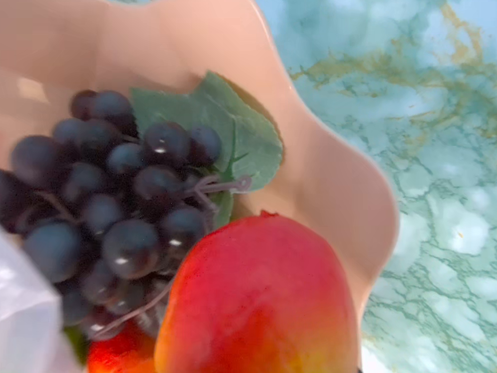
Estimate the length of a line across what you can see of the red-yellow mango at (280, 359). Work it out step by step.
Physical size: about 4.6 cm
Edge pixels: (154, 359), (359, 359)
Size in pixels = 359 - 154 = 205 px
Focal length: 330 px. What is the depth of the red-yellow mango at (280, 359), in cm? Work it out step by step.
Distance = focal length * physical size / size in pixels = 330 * 4.6 / 205 = 7.4 cm
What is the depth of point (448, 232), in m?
0.182
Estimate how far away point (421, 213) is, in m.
0.184
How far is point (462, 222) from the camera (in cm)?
18.1
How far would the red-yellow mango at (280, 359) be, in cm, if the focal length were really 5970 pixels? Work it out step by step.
Distance = focal length * physical size / size in pixels = 5970 * 4.6 / 205 = 134.0 cm
